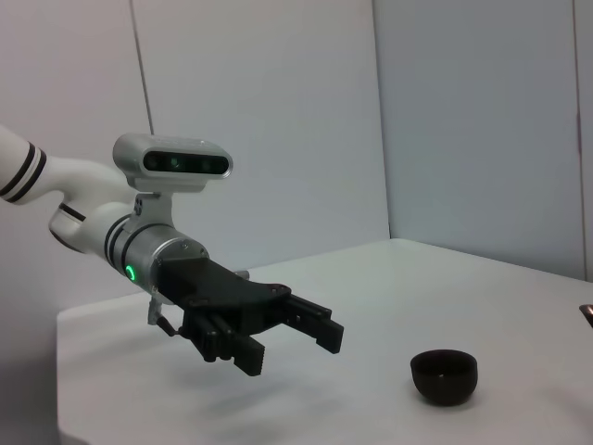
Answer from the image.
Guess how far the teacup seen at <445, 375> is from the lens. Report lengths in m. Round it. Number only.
0.46
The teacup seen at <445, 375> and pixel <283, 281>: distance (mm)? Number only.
414
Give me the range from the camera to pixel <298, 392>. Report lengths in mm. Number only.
490
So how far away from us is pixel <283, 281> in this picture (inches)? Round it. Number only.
33
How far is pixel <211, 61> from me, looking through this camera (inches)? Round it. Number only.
35
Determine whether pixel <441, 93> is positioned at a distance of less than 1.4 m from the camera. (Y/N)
Y
